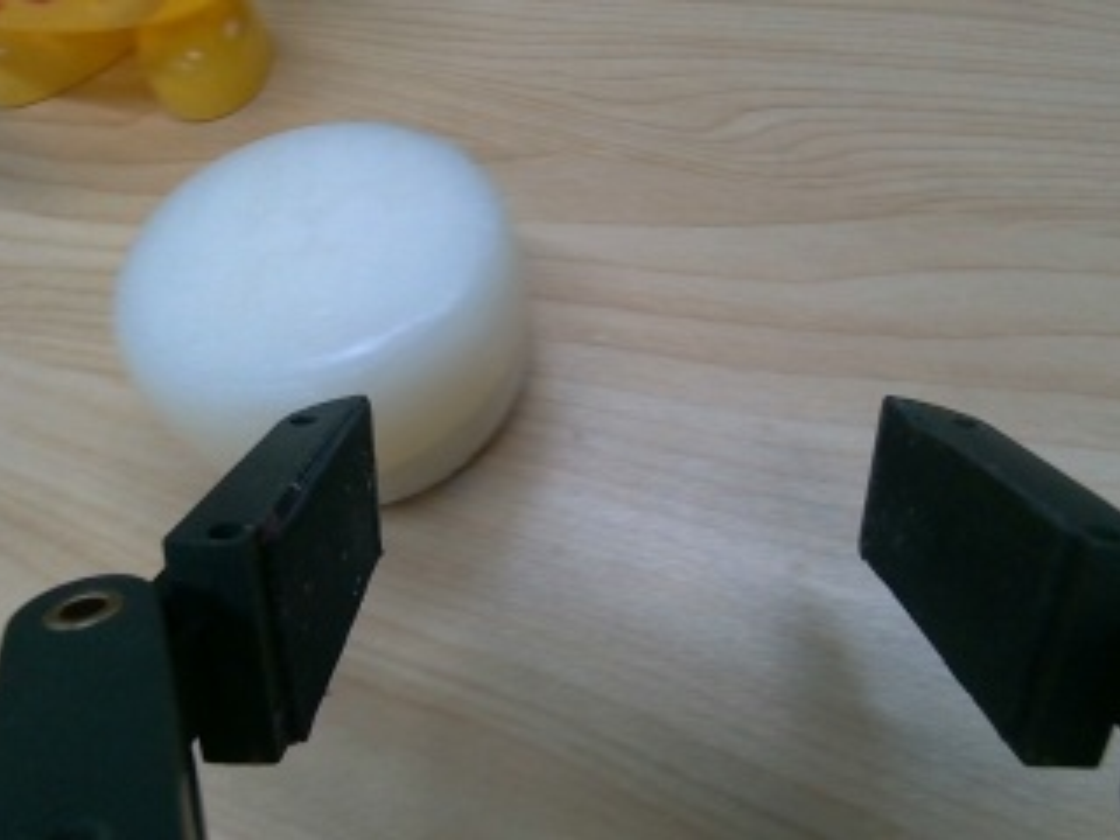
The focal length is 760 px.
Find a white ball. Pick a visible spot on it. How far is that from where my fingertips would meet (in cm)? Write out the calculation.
Where the fingertips would meet: pixel (618, 464), depth ~ 11.2 cm
White ball: pixel (320, 285), depth ~ 11.3 cm
Forward = object depth - fingertip depth = 11.3 - 11.2 = 0.1 cm
Right of the fingertips ~ -4.4 cm
Down from the fingertips ~ -2.7 cm
Distance = sqrt(forward**2 + right**2 + down**2) = sqrt(0.1**2 + (-4.4)**2 + (-2.7)**2) = 5.2 cm
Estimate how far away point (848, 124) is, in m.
0.175
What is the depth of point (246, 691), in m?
0.066
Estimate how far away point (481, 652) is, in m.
0.119
